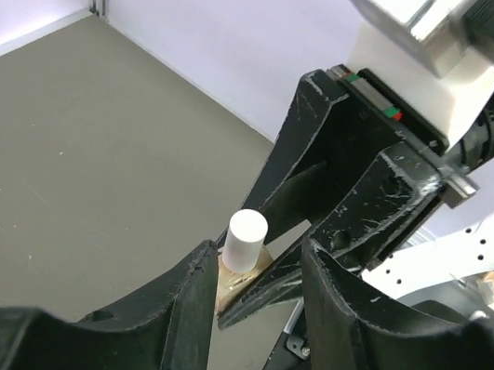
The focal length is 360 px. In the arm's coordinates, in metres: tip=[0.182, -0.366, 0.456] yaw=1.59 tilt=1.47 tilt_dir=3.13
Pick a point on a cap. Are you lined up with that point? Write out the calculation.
Cap: pixel (246, 240)
Going straight down, the gripper lands at: (256, 249)
Error right in the image ≈ -0.007 m
Error up in the image ≈ 0.000 m
Image right, in the arm's axes = (cos(yaw), sin(yaw)) = (cos(1.59), sin(1.59)) = (-0.019, 1.000)
Image up, in the arm's axes = (-sin(yaw), cos(yaw)) = (-1.000, -0.019)
Move = error right * image right + error up * image up = -0.007 * (-0.019, 1.000) + 0.000 * (-1.000, -0.019) = (0.000, -0.007) m
Target = tip + move = (0.182, -0.366) + (0.000, -0.007) = (0.182, -0.373) m
Length of the move = sqrt(0.000^2 + (-0.007)^2) = 0.007 m
Lined up (within 0.02 m)? 0.007 < 0.02, so yes
